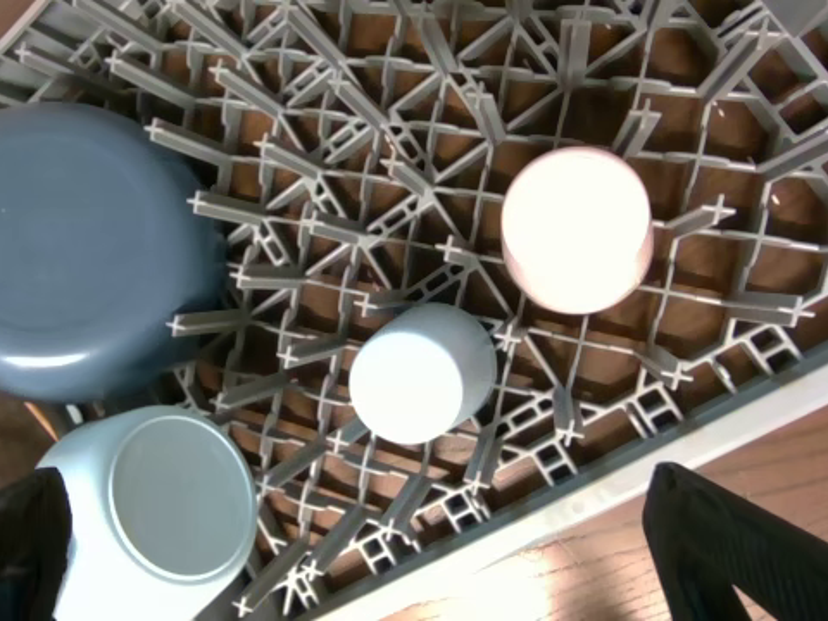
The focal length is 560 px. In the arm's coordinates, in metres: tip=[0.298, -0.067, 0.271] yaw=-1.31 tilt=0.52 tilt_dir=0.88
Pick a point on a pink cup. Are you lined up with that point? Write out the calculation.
Pink cup: at (578, 232)
Spot straight below the gripper: (490, 367)
Gap right in the picture ~ 0.041 m
Gap up in the picture ~ 0.066 m
Picture right, in the arm's axes = (cos(yaw), sin(yaw)) = (cos(-1.31), sin(-1.31)) = (0.258, -0.966)
Picture up, in the arm's axes = (-sin(yaw), cos(yaw)) = (0.966, 0.258)
Move = gap right * picture right + gap up * picture up = 0.041 * (0.258, -0.966) + 0.066 * (0.966, 0.258) = (0.074, -0.023) m
New position = tip + move = (0.298, -0.067) + (0.074, -0.023) = (0.372, -0.090) m
Distance to move = sqrt(0.074**2 + (-0.023)**2) = 0.077 m
Lined up (within 0.02 m)? 0.077 >= 0.02, so no
